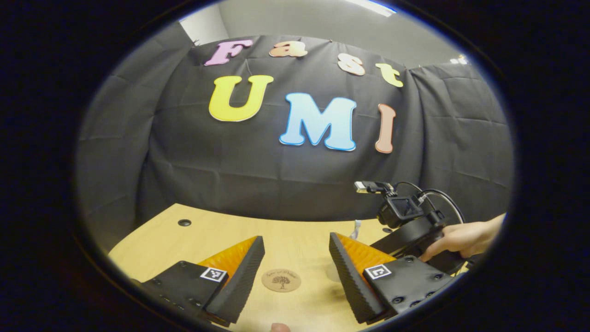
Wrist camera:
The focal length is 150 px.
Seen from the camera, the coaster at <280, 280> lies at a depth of 30.4 centimeters.
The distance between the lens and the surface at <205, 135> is 70.5 centimeters.
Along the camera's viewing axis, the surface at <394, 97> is 86.1 centimeters out.
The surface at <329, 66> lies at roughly 79.5 centimeters from the camera.
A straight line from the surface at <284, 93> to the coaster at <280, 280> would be 98.2 centimeters long.
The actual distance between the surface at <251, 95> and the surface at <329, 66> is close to 62.0 centimeters.
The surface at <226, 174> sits 74.6 centimeters from the camera.
